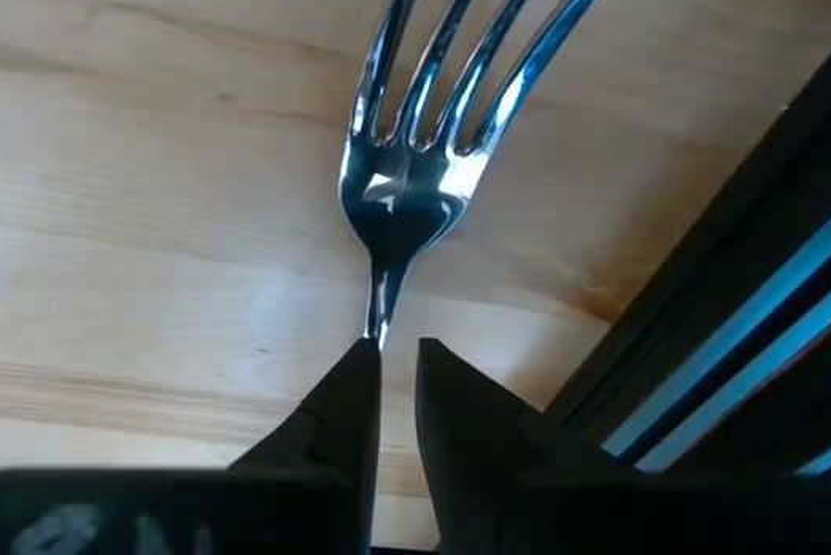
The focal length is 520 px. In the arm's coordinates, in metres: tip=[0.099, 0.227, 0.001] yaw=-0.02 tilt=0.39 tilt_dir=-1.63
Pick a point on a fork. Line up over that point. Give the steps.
Fork: at (423, 172)
Spot straight below the gripper: (395, 320)
Offset right in the image: about 0.002 m
Offset up in the image: about 0.039 m
Image right, in the arm's axes = (cos(yaw), sin(yaw)) = (cos(-0.02), sin(-0.02)) = (1.000, -0.020)
Image up, in the arm's axes = (-sin(yaw), cos(yaw)) = (0.020, 1.000)
Move = offset right * image right + offset up * image up = 0.002 * (1.000, -0.020) + 0.039 * (0.020, 1.000) = (0.003, 0.039) m
Target = tip + move = (0.099, 0.227) + (0.003, 0.039) = (0.102, 0.266) m
Length of the move = sqrt(0.003^2 + 0.039^2) = 0.039 m
Already lined up (within 0.02 m)? 0.039 >= 0.02, so no
